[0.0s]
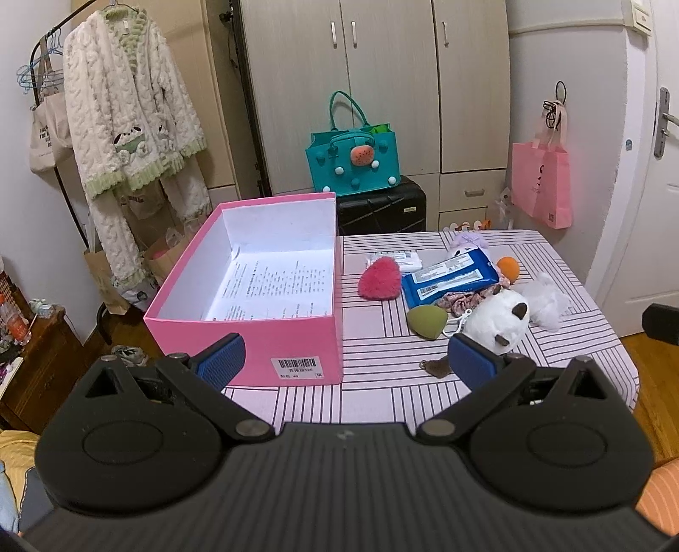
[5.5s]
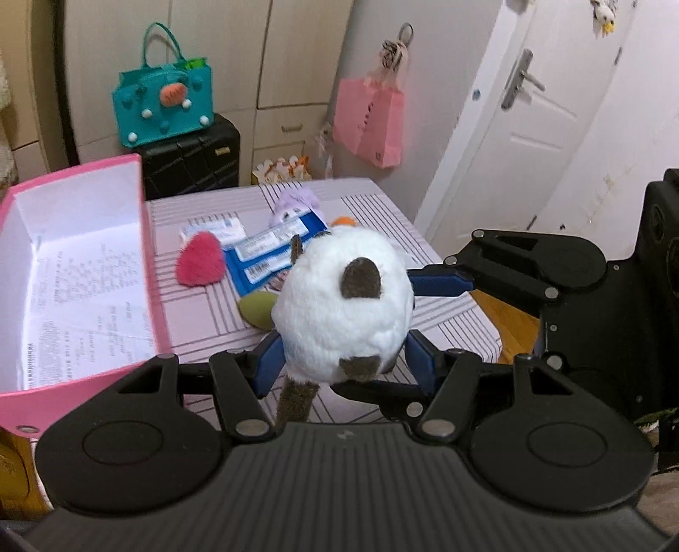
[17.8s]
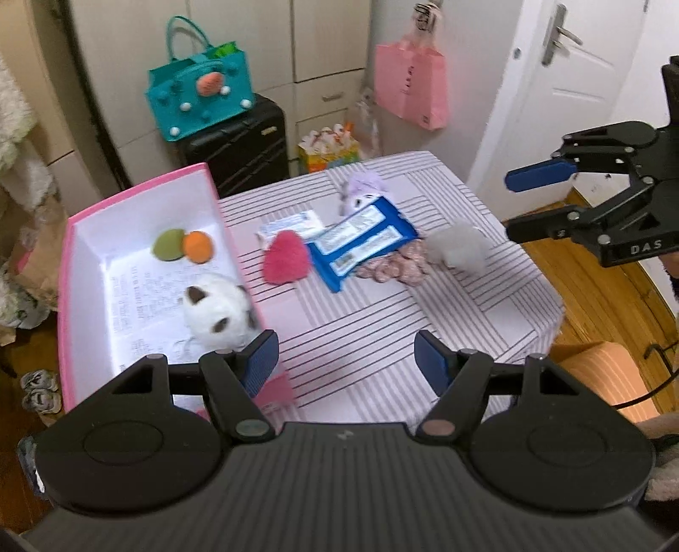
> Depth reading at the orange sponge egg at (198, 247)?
367 mm.
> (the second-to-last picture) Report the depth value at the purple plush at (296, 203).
423 mm.
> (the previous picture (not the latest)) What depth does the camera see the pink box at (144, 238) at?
248 mm.
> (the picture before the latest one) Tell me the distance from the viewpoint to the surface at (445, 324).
381 mm.
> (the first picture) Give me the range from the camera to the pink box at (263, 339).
278 mm.
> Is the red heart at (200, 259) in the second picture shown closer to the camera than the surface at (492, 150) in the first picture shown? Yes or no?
Yes.
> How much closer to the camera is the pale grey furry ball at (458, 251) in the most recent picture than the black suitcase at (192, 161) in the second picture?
463 mm.
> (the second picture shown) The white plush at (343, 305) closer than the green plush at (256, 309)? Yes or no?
Yes.
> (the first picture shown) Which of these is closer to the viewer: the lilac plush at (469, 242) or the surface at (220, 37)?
The lilac plush at (469, 242).
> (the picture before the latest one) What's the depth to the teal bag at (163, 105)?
687 mm.
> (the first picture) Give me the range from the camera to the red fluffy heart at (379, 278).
422 mm.
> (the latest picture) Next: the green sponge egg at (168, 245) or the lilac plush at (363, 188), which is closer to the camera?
The green sponge egg.
